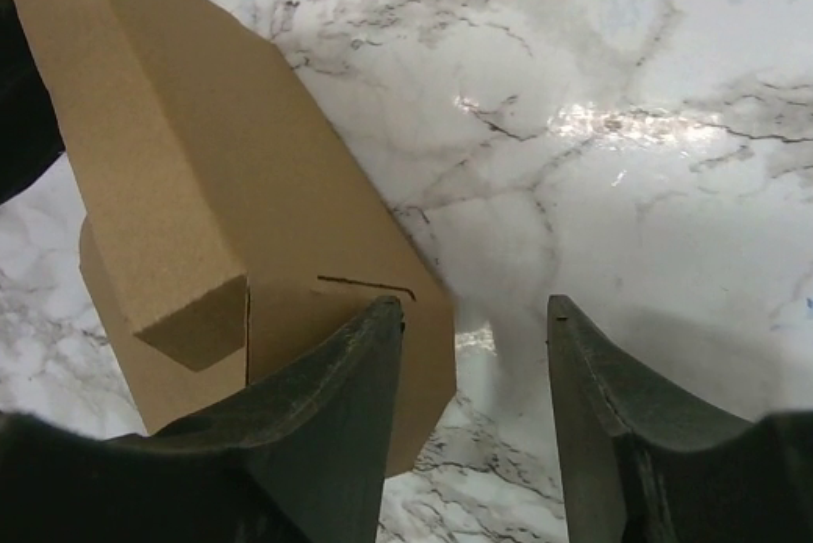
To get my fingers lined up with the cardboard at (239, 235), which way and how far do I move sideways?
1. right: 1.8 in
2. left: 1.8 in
2.
